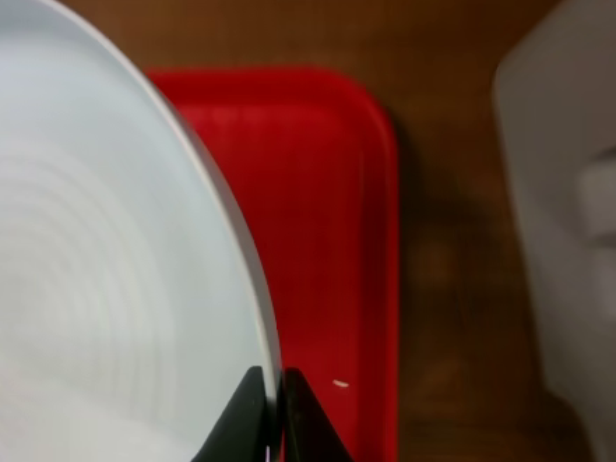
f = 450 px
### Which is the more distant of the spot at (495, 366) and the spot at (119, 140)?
Farther: the spot at (495, 366)

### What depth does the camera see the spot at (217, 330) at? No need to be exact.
Estimated at 108mm.

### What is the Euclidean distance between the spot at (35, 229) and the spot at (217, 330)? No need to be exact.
I'd say 66mm.

